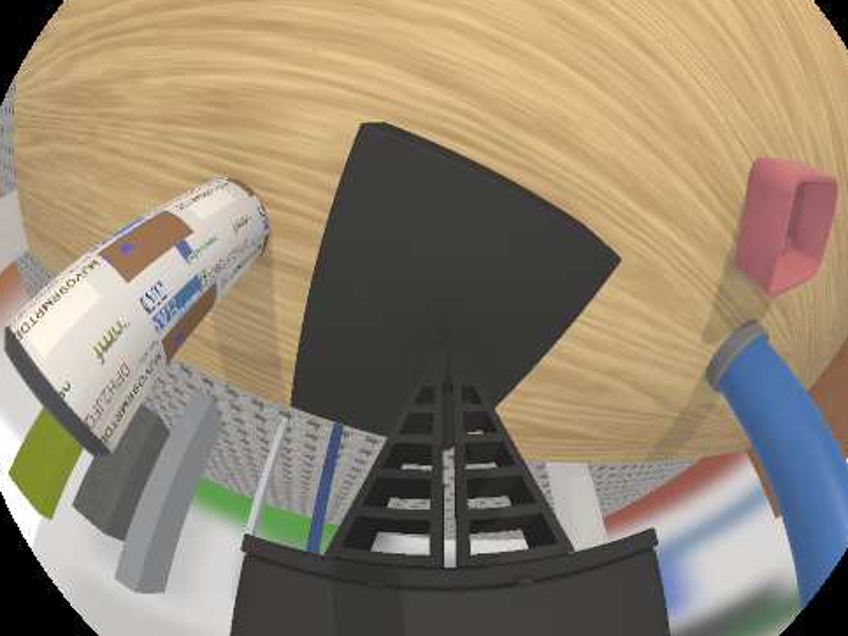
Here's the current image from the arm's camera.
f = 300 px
[request] To center the gripper on the can, go left or right? Answer in a sentence.
[reply] Relative to my fingers, the can is on my left.
[request] Is pixel x=532, y=139 still farther away than 0.1 m along the line the tool tip is pointing? Answer yes or no.
[reply] no
[request] Quick one: lateral offset from the jaws to the box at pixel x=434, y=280? Answer in a sentence.
[reply] Measured sideways from the fingers, the position of the box is 0.005 m to the left.
